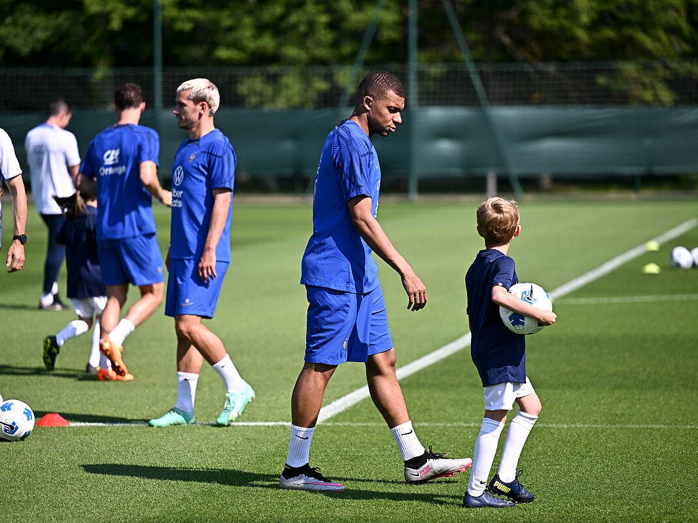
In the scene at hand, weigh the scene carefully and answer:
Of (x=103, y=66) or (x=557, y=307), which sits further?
(x=103, y=66)

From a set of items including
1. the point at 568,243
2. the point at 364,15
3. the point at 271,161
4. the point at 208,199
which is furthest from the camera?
the point at 364,15

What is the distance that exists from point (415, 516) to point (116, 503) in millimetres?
1513

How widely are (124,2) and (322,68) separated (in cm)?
1506

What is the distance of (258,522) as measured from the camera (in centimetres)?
1001

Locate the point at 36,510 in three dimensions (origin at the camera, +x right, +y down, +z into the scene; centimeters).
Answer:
(-149, 119, 1037)

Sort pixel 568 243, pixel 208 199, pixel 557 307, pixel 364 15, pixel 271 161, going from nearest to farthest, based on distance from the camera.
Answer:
pixel 208 199 → pixel 557 307 → pixel 568 243 → pixel 271 161 → pixel 364 15

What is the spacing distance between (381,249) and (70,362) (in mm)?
8580

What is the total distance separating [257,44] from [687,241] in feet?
128

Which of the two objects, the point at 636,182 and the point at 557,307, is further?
the point at 636,182

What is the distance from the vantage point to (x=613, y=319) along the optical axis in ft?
73.8

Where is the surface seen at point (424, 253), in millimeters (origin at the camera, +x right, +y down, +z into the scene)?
(1238, -133, 35634)

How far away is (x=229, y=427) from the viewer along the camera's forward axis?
13862mm

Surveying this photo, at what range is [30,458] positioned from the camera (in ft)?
40.5

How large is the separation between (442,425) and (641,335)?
7071mm

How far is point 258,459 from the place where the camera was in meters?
12.3

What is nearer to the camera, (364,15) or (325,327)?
(325,327)

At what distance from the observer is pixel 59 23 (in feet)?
252

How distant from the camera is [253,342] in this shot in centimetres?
2042

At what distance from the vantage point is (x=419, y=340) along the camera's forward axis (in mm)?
20411

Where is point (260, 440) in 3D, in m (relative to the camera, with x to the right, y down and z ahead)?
(-0.54, 1.08, 13.24)

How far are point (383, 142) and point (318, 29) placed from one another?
16234mm

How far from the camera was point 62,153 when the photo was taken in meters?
25.1
